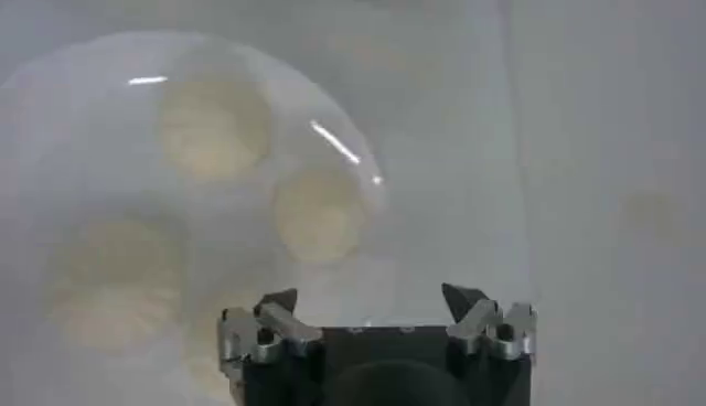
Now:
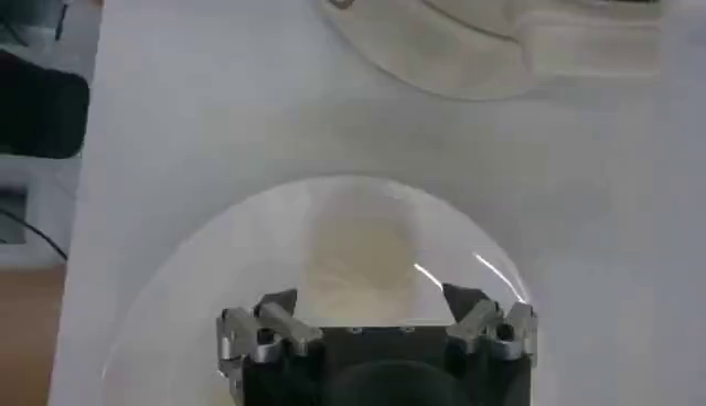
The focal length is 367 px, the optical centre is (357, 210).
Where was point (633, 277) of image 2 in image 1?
[437, 150]
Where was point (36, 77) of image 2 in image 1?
out of view
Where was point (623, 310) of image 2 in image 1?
[432, 174]
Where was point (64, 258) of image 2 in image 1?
out of view
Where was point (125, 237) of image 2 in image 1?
out of view
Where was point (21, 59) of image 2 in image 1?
out of view
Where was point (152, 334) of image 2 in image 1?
out of view
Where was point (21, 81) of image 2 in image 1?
out of view
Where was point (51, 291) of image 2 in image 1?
out of view
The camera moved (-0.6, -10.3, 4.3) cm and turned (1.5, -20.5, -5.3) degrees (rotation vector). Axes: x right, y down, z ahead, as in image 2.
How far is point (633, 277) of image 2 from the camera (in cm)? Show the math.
Match in image 1: (437, 150)
Lens distortion: small
Without the rotation = (437, 150) rotated by (-1.5, 20.5, 5.3) degrees = (599, 167)
Parallax in y = 167 - 277 = -110 px
Pixels from centre = 167 - 210 = -43 px
Depth = (focal length · move down - pixels from centre · move ahead) / parallax = (367 · (-10.3) - (-43) · 4.3) / (-110) = (-3780.1 - (-184.9)) / (-110) = -3595.2 / (-110) = 32.7 cm
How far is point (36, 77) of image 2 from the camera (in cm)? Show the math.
Match in image 1: out of view, so can't triangulate
Estimated depth ≈ 68.5 cm
